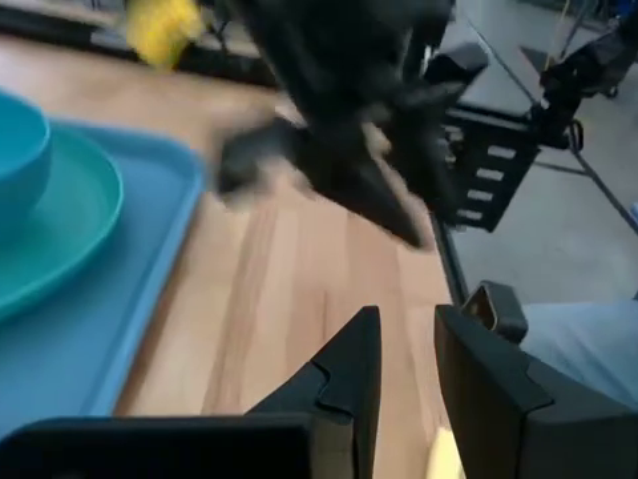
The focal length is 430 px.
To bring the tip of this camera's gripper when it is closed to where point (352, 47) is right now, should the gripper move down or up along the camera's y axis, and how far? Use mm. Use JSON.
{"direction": "up", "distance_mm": 118}

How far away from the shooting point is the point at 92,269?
0.342 meters

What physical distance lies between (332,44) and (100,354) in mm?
237

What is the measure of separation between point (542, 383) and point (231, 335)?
27.8 centimetres

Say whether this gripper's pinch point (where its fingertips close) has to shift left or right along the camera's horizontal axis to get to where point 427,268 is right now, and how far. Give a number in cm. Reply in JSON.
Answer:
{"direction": "right", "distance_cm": 8.5}

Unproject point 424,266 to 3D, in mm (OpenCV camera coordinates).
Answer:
(104, 27, 413)

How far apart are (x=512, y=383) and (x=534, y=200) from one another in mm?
2771

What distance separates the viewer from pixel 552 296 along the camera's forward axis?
1.846 metres

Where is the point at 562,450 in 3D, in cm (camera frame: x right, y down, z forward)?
(2.8, 2.4, 4.6)

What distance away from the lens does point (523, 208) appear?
7.888 feet

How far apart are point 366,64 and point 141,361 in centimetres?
23.1

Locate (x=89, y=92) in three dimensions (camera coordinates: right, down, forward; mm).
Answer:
(-279, -180, 557)

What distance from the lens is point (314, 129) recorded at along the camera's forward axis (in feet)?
0.745

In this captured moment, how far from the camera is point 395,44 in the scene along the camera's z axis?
219 mm

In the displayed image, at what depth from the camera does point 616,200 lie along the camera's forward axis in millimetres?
2659

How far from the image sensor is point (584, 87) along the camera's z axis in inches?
24.58

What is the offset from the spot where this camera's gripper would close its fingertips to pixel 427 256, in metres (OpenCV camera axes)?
(0.088, -0.003, 0.319)

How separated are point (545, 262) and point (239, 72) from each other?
1.901 metres

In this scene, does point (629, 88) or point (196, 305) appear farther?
point (629, 88)

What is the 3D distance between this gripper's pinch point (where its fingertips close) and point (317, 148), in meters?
0.136

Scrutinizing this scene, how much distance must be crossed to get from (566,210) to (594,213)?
219mm

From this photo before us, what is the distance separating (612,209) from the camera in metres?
2.582

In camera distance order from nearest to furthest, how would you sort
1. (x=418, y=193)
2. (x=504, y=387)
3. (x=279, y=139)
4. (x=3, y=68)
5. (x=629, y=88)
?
(x=504, y=387) → (x=279, y=139) → (x=418, y=193) → (x=3, y=68) → (x=629, y=88)

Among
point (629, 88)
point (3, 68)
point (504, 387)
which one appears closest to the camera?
point (504, 387)

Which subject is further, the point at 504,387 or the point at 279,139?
the point at 279,139

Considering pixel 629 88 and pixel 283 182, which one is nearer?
pixel 283 182

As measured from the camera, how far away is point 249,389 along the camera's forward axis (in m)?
0.288
